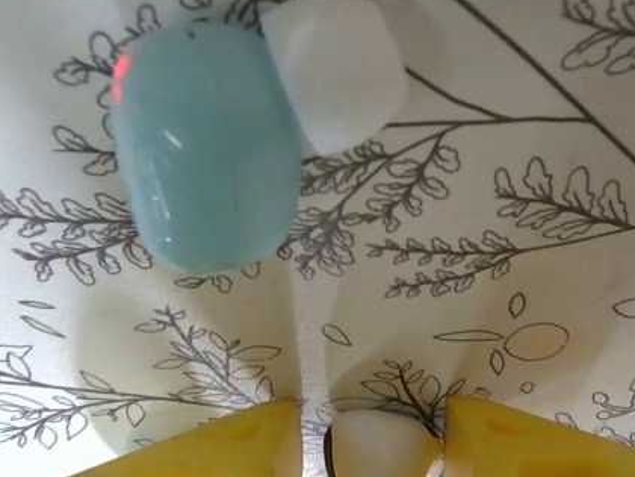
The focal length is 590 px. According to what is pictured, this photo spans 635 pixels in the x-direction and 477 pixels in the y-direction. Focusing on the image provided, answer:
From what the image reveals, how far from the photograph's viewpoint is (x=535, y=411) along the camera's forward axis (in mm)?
94

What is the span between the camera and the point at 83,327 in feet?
0.259

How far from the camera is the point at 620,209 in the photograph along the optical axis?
63 millimetres

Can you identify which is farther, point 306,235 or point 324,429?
point 324,429

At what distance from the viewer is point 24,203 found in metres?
0.064

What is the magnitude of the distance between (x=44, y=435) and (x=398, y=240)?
0.068 meters

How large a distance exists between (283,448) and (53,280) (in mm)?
36

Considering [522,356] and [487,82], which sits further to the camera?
[522,356]

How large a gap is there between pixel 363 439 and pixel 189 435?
0.084 ft

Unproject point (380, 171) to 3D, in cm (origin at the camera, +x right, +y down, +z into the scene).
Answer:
(0.6, -0.7, 6.0)

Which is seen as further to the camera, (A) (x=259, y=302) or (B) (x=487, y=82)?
(A) (x=259, y=302)

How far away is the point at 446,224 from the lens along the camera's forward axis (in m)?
0.065

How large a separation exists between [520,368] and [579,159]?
3.9cm

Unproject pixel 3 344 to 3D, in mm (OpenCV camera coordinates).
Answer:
(-41, 14, 81)

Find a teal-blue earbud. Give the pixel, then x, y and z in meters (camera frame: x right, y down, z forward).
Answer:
(203, 147), at (-0.008, -0.006, 0.042)

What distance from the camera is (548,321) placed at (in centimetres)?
7.8

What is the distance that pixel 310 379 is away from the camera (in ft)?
0.286

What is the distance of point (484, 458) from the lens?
0.070 m
